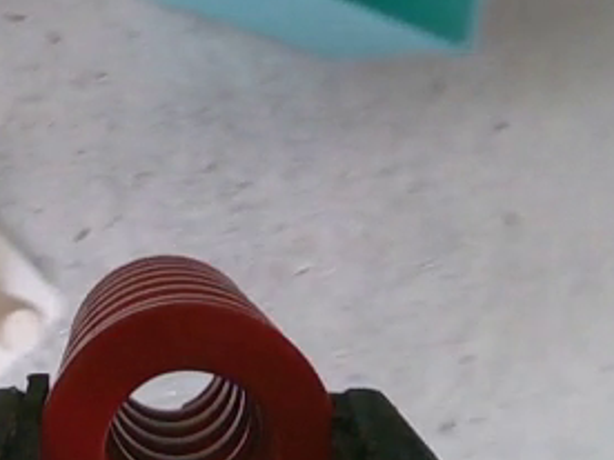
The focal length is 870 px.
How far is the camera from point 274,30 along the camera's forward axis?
316 mm

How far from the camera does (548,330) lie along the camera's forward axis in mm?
399

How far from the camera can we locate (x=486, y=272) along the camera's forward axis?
382mm

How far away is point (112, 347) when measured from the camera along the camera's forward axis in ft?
0.30

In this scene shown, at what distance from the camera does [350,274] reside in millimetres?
349

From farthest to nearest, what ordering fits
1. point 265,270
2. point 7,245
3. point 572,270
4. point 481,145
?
point 572,270
point 481,145
point 265,270
point 7,245

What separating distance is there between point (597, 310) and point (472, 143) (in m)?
0.10

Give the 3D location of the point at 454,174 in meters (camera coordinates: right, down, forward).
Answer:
(0.061, -0.024, 0.374)

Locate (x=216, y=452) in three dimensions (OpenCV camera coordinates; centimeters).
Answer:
(-1.1, 2.7, 10.8)

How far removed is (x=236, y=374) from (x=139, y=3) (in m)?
0.24

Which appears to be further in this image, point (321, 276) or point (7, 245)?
point (321, 276)

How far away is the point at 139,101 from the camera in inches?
12.03

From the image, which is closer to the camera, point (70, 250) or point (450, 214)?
point (70, 250)

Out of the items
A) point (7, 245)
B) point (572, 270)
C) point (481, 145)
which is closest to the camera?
point (7, 245)

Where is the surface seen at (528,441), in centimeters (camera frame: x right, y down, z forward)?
(9.2, 8.8, 39.3)

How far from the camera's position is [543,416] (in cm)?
39.7

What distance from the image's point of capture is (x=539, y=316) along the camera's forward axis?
0.40 m

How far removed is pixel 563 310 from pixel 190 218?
7.12 inches

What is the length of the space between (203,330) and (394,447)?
23 millimetres

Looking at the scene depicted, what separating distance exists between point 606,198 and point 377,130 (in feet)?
0.41

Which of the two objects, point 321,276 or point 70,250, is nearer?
point 70,250

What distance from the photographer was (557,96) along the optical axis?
0.40 m

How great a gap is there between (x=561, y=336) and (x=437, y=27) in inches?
6.62
